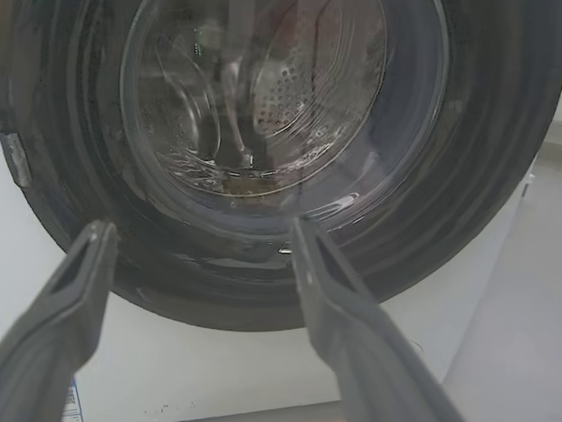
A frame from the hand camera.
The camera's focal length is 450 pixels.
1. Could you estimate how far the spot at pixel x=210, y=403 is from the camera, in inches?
roughly 24.6 inches
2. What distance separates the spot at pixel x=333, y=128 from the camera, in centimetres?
roughly 49.9 centimetres
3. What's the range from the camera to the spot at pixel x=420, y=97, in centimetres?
roughly 46.4 centimetres
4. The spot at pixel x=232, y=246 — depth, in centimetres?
roughly 47.9 centimetres
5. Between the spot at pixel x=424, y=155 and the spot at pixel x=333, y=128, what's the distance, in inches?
roughly 3.8 inches
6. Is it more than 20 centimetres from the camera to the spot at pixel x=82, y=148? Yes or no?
yes
